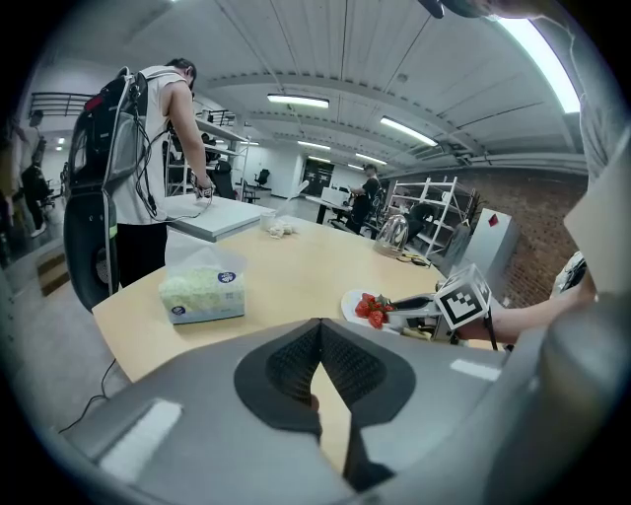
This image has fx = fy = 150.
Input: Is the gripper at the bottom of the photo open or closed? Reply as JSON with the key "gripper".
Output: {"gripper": "open"}
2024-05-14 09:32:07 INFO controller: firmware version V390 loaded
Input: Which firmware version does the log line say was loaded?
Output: The log line says firmware version V390 was loaded.
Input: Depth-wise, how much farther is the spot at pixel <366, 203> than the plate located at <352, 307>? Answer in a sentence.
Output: Relative to the camera, the spot at pixel <366, 203> is deeper than the plate located at <352, 307> by 1.72m.
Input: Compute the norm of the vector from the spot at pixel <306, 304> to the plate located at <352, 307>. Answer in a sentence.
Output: Measured in 3D, the distance from the spot at pixel <306, 304> to the plate located at <352, 307> is 0.10m.
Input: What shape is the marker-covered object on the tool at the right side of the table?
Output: It is shaped like a cube.
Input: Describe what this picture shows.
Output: A fisheye view over a gripper shows a light wooden table with a tissue pack and a plate of red strawberries, with people working in a large room with shelves and a brick wall.
